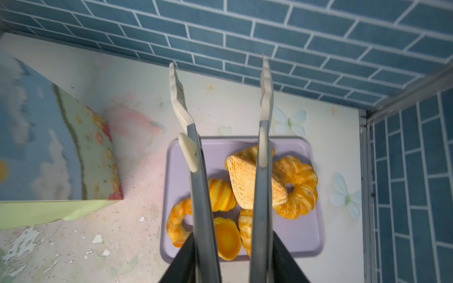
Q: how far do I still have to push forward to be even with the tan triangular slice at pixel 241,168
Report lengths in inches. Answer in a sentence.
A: In the pointing direction, the distance still to close between the jaws and the tan triangular slice at pixel 241,168 is 9.2 inches.
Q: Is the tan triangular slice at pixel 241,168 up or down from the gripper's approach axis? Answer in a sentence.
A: In the gripper's frame, pointing straight at the tan triangular slice at pixel 241,168 requires the gripper to move down.
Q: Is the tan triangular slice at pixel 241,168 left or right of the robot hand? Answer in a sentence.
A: To bring the tool in line with the tan triangular slice at pixel 241,168, nudge it right.
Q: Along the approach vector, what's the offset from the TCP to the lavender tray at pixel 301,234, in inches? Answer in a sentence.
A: The gripper's remaining advance to be level with the lavender tray at pixel 301,234 is 7.8 inches.
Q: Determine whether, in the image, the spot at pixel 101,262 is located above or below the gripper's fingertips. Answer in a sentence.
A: The spot at pixel 101,262 appears below the gripper's fingertips in the image.
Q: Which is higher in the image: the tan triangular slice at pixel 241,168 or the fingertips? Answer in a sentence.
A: In the image, the tan triangular slice at pixel 241,168 appears higher than the fingertips.
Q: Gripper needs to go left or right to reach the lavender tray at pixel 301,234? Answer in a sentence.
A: For alignment with the lavender tray at pixel 301,234, the direction of travel is right.
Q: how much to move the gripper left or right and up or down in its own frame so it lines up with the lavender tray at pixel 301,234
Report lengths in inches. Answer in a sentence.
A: To center the lavender tray at pixel 301,234 on the tool axis, the gripper moves 6.9 inches right and 10.4 inches down.
